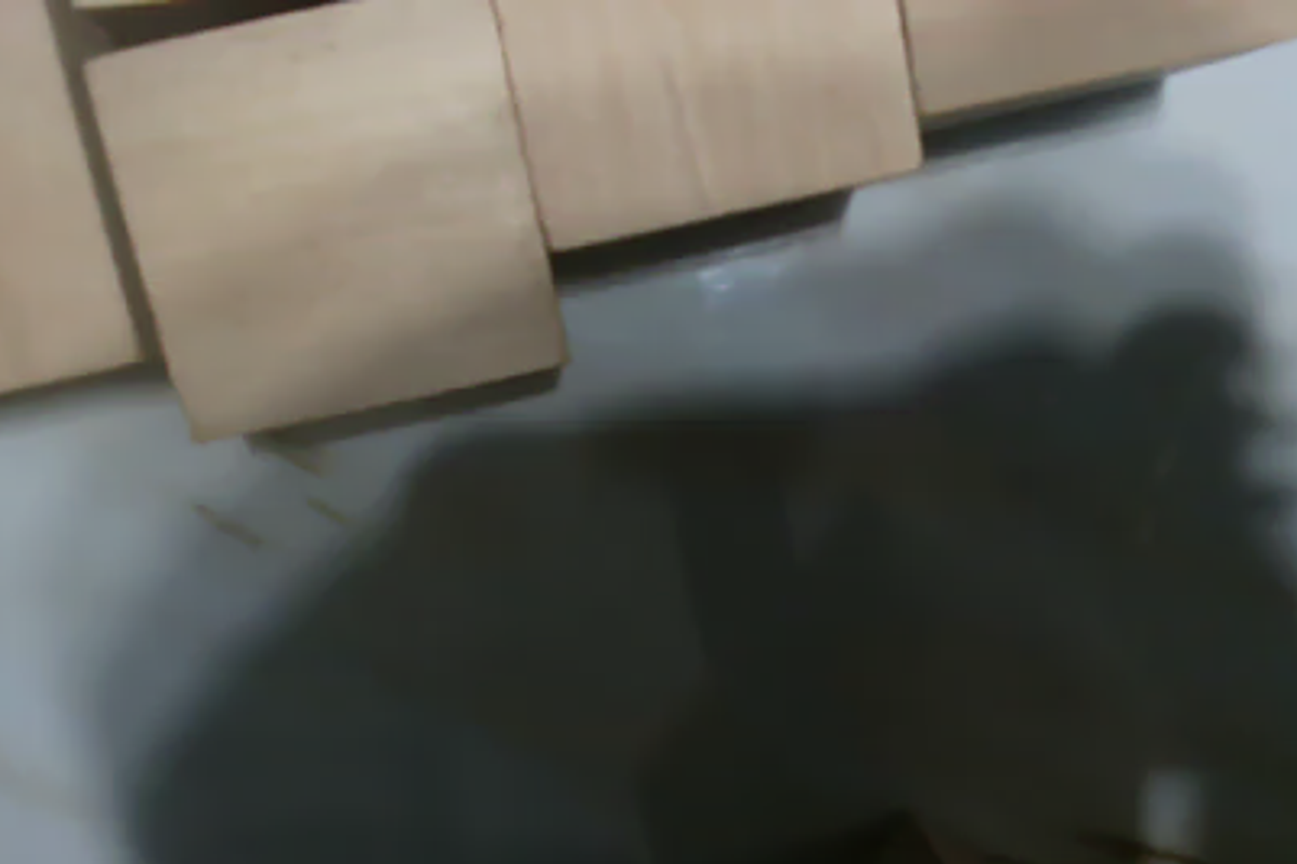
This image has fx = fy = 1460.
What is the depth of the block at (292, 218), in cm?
18.3
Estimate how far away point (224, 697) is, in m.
0.245
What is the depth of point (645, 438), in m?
0.237
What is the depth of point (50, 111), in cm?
17.8
